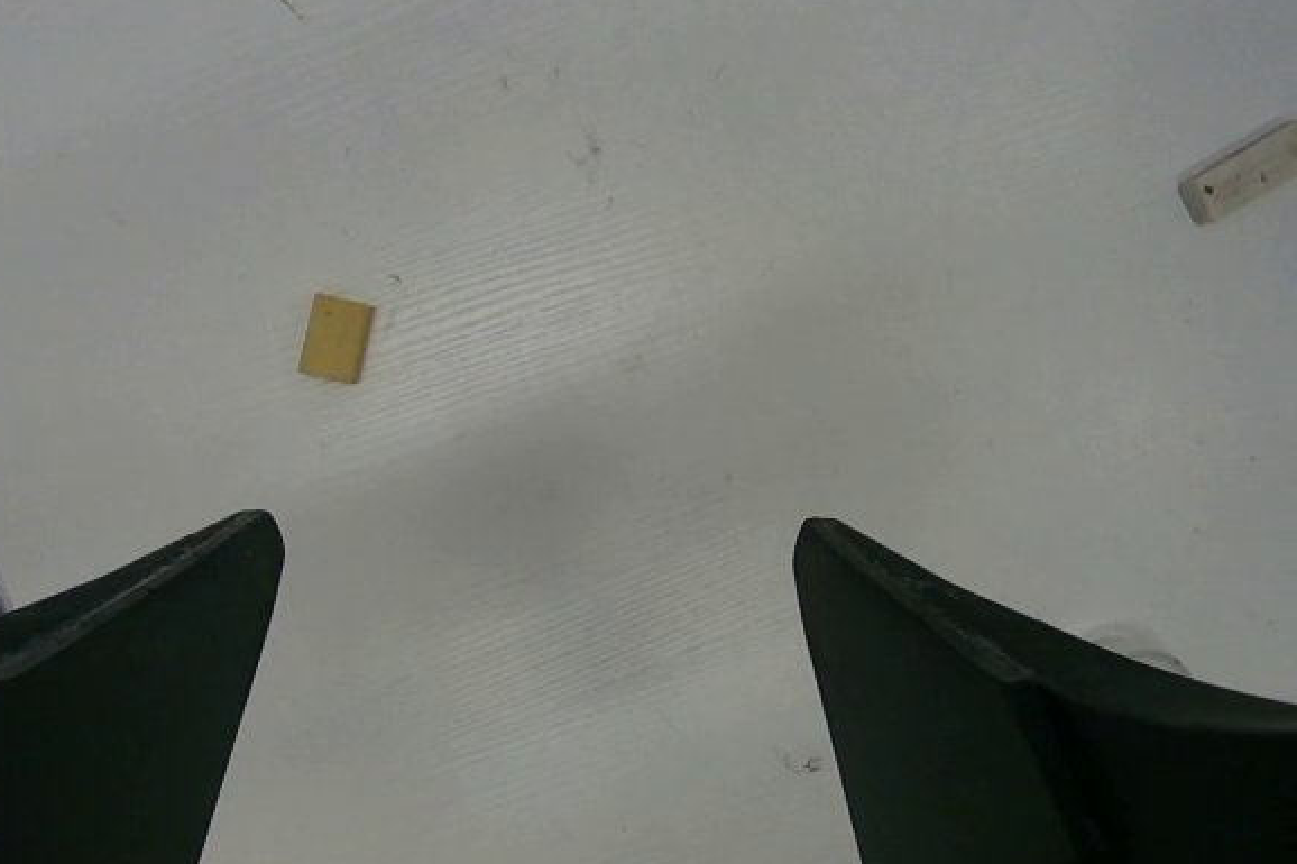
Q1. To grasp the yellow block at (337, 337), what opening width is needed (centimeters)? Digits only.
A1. 2.4

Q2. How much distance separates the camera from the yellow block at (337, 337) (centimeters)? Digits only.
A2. 34.4

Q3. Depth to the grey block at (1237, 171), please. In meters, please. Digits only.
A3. 0.363

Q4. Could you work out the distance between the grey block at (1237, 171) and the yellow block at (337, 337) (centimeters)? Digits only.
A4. 37.8

